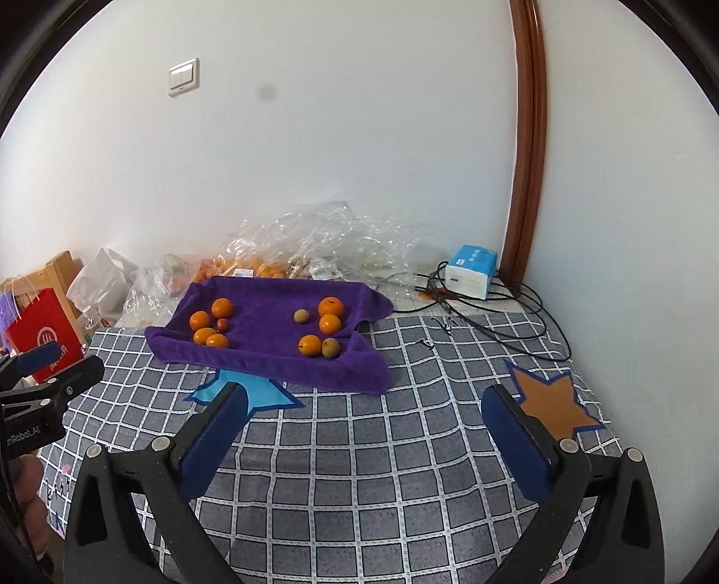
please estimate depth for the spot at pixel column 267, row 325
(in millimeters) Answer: 449 millimeters
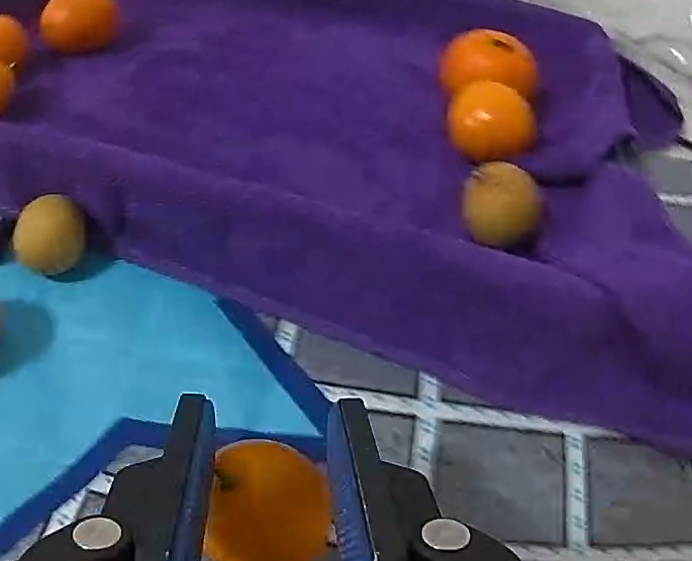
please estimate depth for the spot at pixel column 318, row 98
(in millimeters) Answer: 263 millimeters
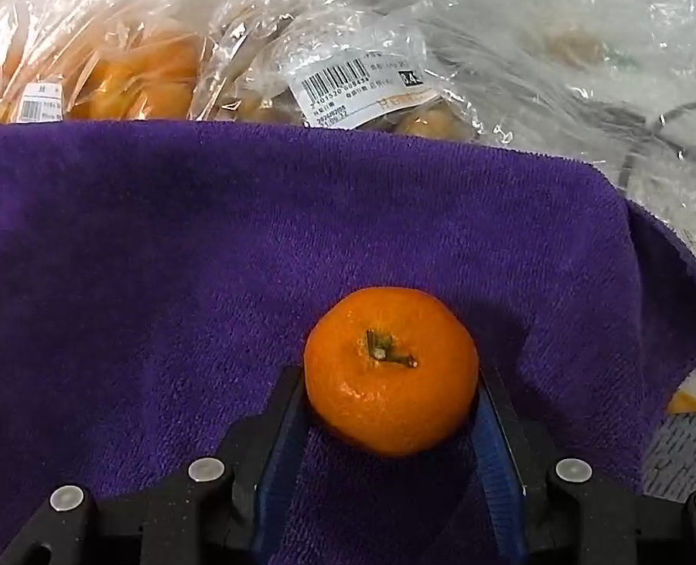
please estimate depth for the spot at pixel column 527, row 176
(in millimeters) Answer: 125 millimeters
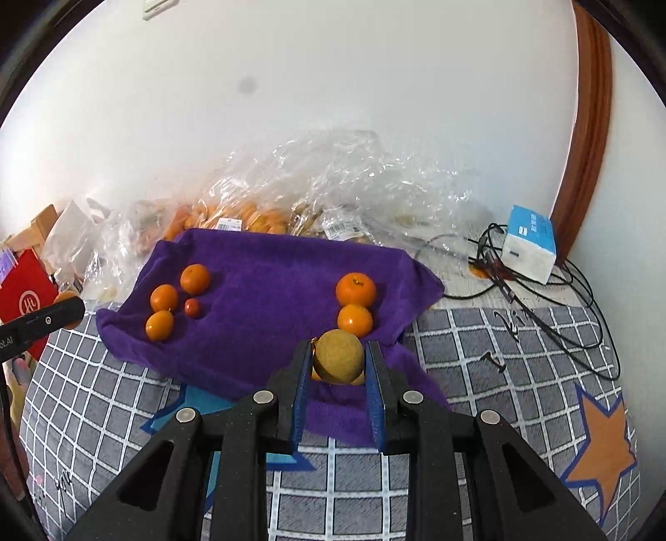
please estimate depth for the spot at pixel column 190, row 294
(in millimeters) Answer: 290 millimeters
